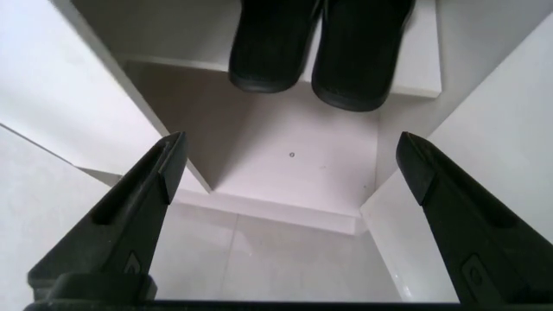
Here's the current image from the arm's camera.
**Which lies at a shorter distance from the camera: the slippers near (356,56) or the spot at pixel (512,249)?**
spot at pixel (512,249)

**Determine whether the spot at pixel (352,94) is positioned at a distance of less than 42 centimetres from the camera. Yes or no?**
Yes

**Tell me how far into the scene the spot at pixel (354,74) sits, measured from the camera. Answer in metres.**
0.23

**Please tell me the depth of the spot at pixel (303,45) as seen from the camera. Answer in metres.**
0.25

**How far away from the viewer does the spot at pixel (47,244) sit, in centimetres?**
51

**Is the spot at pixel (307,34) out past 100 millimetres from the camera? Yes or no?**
Yes

